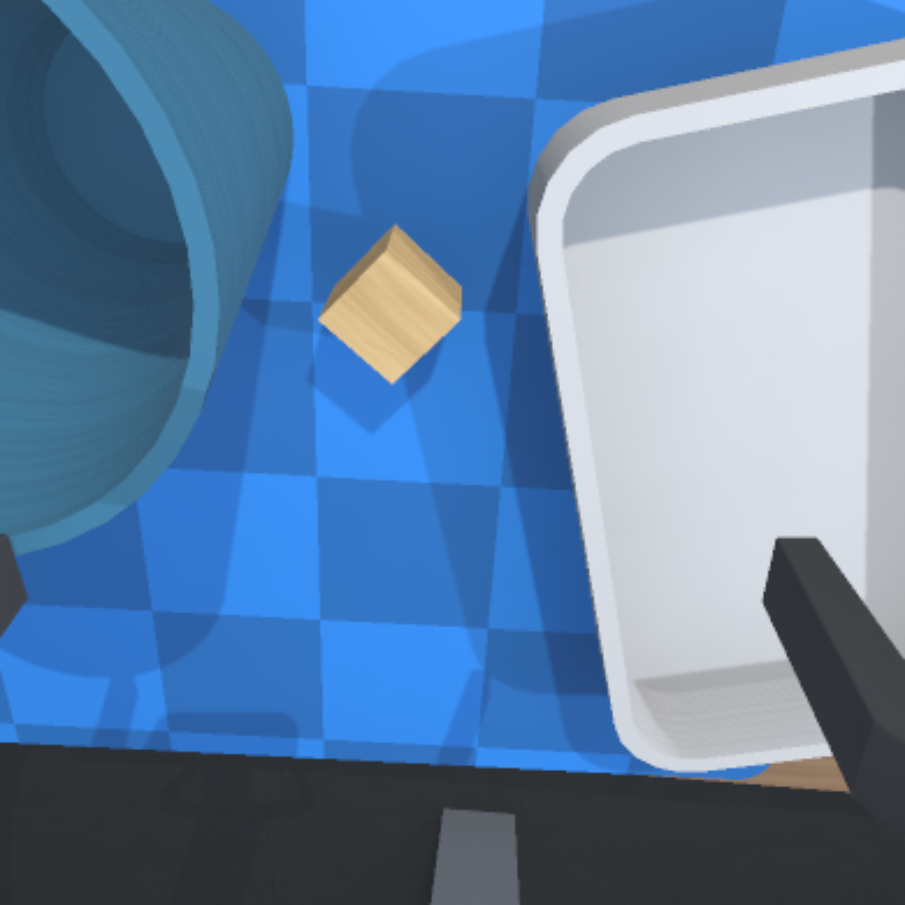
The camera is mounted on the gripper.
Centering the claw on the surface at (592,235) means moving it 1.6 inches right and 0.5 inches up.
The along-axis distance from the fingertips to the cube works out to 3.4 inches.
The separation between the fingertips and the tray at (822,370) measures 5.8 inches.
Distance from the fingertips to the surface at (82,332): 3.5 inches.
In the gripper's forward direction, the gap from the tips to the surface at (592,235) measures 4.2 inches.
